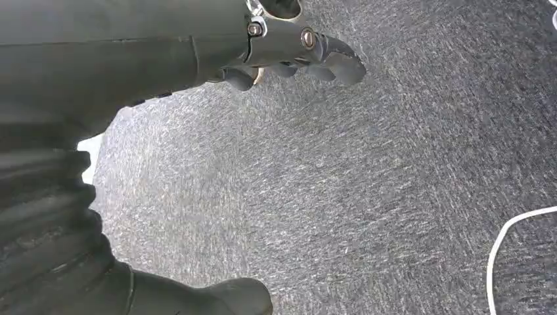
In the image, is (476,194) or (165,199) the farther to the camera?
(165,199)

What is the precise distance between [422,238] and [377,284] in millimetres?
115

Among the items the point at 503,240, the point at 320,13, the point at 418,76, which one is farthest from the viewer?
the point at 320,13

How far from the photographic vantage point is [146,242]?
92.2 cm

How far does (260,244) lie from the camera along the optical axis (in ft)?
2.217

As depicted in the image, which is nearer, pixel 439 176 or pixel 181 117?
pixel 439 176

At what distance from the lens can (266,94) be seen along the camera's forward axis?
0.806 meters

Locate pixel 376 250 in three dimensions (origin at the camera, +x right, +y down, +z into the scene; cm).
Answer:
(17.3, 17.1, 52.3)

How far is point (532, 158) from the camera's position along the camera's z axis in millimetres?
432

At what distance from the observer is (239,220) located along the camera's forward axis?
733mm

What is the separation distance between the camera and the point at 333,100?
67.6cm

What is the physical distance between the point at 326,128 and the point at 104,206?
100.7cm

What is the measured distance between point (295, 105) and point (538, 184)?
1.658 ft

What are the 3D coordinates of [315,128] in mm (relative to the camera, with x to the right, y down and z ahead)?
(77, -74, 679)

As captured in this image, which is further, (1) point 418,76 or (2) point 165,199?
(2) point 165,199

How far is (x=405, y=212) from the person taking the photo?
511 mm

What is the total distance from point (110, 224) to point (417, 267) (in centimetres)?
109.1

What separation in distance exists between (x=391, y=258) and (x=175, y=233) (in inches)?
24.98

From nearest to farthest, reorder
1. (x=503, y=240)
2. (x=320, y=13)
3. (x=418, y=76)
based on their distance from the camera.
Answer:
(x=503, y=240), (x=418, y=76), (x=320, y=13)

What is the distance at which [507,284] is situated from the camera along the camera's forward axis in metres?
0.405

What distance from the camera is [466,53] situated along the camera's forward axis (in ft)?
1.778

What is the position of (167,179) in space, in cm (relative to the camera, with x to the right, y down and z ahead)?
(-39.6, 7.0, 95.7)

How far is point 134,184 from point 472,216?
1066mm
